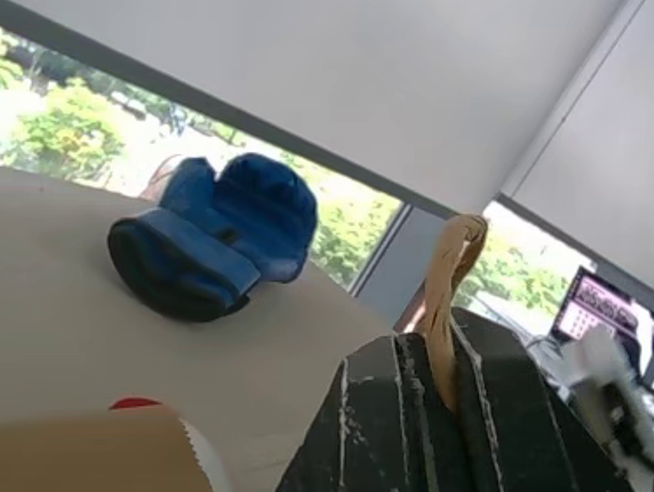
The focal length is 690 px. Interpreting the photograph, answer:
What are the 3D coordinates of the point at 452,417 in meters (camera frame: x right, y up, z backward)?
(0.012, -0.017, -0.068)

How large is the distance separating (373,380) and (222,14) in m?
0.953

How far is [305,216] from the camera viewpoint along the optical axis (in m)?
0.729

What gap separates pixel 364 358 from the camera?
0.259 ft

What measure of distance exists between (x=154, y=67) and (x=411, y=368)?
0.918m

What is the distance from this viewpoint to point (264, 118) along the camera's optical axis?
1089 millimetres

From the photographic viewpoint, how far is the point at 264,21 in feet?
3.304

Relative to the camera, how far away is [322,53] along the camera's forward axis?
3.609 feet

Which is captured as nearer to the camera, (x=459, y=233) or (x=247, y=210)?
(x=459, y=233)

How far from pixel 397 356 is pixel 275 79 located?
102.4 cm

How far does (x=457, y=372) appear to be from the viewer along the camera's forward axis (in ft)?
0.240

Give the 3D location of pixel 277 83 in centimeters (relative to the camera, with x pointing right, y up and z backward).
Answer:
(-7.5, 24.2, -107.2)

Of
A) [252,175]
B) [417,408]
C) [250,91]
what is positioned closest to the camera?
[417,408]

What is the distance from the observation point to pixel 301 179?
2.344 ft

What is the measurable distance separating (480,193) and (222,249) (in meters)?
1.085

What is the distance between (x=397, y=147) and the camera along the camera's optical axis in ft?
4.336

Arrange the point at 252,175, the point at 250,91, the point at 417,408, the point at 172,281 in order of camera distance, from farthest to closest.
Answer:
the point at 250,91 > the point at 252,175 > the point at 172,281 > the point at 417,408

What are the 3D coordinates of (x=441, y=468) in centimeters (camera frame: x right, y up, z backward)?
(1.0, -2.0, -6.1)

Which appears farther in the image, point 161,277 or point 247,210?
point 247,210

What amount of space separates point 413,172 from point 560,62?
44.0 cm

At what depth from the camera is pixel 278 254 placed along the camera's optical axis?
0.696 metres

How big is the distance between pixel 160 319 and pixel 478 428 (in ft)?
1.611

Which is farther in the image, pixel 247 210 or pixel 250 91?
pixel 250 91
